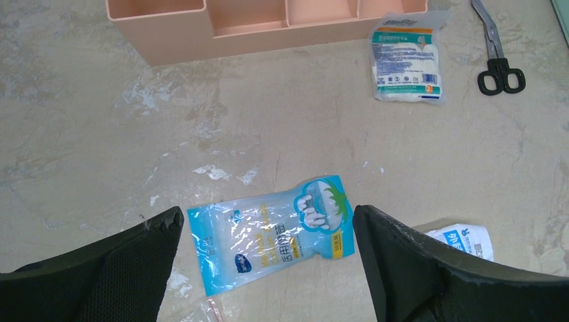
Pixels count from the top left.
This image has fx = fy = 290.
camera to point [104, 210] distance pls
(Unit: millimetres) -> I'd estimate 309 mm.
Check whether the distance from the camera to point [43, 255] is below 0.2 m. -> no
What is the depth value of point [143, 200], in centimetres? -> 31.3 cm or so.
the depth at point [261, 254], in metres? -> 0.304 m.
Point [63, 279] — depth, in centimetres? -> Looks like 6.9 cm.
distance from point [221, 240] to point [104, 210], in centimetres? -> Somewhere around 13.1 cm.
